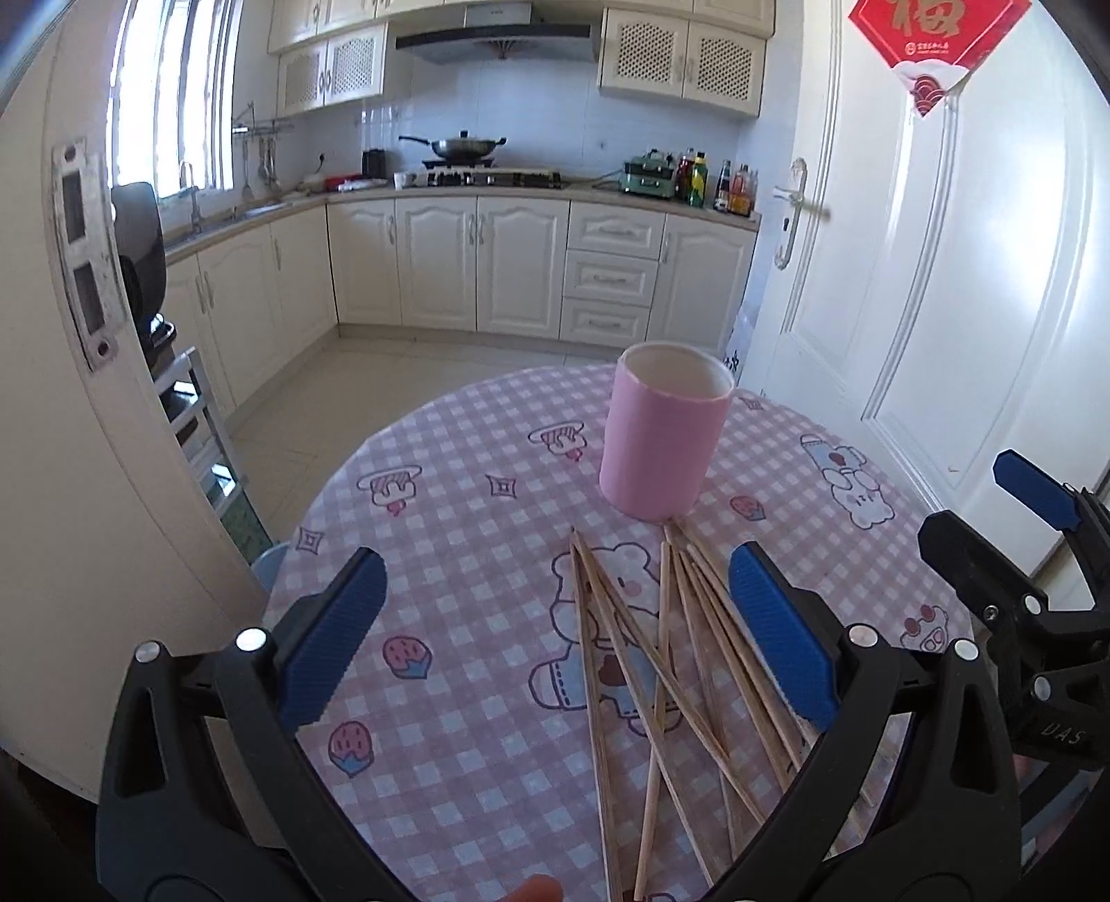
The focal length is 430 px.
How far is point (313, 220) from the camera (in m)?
1.602
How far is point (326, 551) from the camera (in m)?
0.257
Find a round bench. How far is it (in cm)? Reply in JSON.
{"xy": [444, 527], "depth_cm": 28.8}
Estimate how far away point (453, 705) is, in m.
0.187
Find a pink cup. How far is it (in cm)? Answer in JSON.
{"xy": [664, 440], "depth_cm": 26.4}
